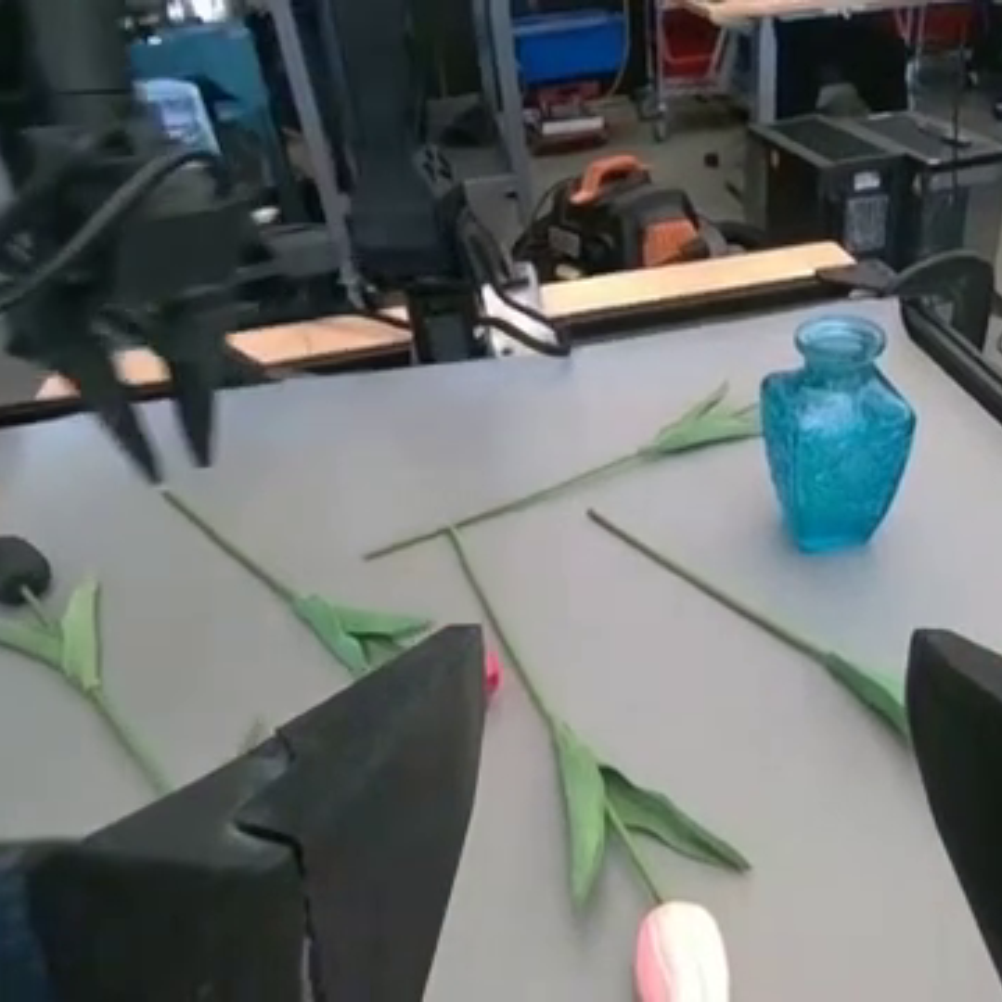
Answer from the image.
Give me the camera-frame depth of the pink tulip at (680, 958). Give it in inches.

The pink tulip at (680, 958) sits about 12.2 in away.

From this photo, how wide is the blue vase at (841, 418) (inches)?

Close to 3.1 in.

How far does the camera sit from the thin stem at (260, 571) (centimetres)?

It's about 53.6 cm away.

